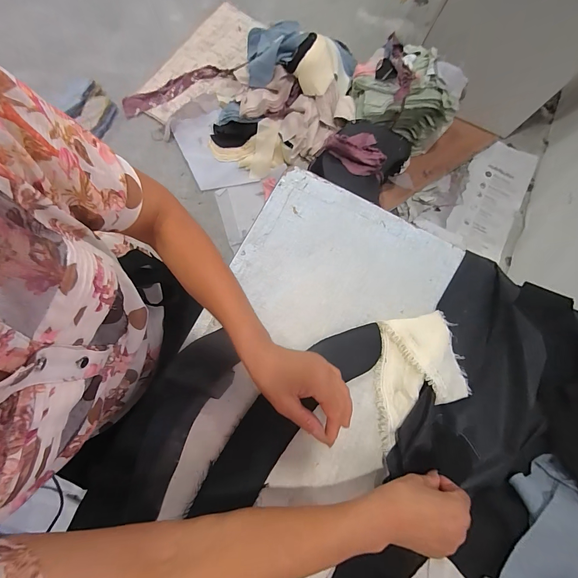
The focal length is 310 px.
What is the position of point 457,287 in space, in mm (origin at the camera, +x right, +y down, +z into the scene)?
(240, 0, 461)

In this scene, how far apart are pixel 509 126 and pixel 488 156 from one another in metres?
0.112

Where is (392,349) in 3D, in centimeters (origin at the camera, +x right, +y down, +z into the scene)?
(14.0, 8.5, 42.9)

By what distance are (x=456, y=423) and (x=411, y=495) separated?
0.130 meters

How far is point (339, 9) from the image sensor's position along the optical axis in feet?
3.775

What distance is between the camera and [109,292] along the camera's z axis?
0.260 m

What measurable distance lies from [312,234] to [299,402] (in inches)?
9.50

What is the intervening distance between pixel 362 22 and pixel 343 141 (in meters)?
0.747

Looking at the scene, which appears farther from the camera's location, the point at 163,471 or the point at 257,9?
the point at 257,9

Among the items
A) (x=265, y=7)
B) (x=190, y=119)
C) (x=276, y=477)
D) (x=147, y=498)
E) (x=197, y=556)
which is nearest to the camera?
(x=197, y=556)

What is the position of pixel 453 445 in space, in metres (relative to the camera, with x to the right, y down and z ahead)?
(0.202, 0.195, 0.389)

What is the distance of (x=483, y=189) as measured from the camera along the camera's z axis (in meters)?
1.057

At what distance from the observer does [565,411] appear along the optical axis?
40.2 cm

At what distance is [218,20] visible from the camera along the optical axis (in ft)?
3.624

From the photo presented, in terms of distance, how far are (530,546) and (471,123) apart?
1.179 metres

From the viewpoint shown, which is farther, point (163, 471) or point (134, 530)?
point (163, 471)

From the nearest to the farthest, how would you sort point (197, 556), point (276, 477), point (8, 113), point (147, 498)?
point (8, 113) < point (197, 556) < point (147, 498) < point (276, 477)

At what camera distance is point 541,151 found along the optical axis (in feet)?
3.687

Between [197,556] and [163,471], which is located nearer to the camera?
[197,556]

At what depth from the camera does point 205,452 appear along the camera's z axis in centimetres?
36.3

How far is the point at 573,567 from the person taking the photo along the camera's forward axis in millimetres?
320

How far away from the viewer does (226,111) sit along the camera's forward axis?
943mm

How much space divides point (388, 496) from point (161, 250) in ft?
1.151
